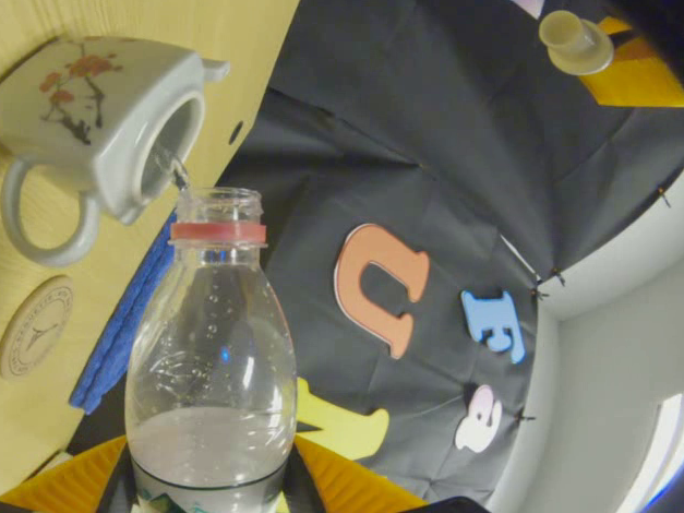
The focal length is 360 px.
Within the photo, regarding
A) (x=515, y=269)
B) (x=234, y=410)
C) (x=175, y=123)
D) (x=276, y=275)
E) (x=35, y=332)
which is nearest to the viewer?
(x=234, y=410)

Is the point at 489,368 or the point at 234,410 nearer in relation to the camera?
the point at 234,410

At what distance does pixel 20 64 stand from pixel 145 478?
0.189 meters

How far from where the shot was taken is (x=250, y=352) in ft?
0.324

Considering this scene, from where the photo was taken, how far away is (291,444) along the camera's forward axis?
11.1 cm

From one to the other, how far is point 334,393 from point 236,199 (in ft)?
2.441

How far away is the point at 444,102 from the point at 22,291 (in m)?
1.016

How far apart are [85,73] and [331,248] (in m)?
0.829

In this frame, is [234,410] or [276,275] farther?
[276,275]

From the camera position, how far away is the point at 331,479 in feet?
0.314

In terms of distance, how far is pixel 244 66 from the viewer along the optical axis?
0.455 meters

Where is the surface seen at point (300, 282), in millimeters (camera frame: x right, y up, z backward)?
(-96, -67, -814)

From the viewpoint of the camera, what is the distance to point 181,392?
8.8cm

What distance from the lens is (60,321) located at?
0.240 meters

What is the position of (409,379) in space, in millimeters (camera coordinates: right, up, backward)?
(206, -363, -908)

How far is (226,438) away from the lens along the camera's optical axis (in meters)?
0.089

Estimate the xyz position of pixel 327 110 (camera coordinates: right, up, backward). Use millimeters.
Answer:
(-10, 531, -1068)

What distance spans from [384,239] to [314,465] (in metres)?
0.954

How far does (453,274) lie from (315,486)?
3.887ft

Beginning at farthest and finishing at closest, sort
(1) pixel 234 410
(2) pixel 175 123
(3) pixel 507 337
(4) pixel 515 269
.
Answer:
(4) pixel 515 269, (3) pixel 507 337, (2) pixel 175 123, (1) pixel 234 410

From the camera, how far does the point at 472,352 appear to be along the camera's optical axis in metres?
1.137

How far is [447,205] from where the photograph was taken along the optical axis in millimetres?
1327
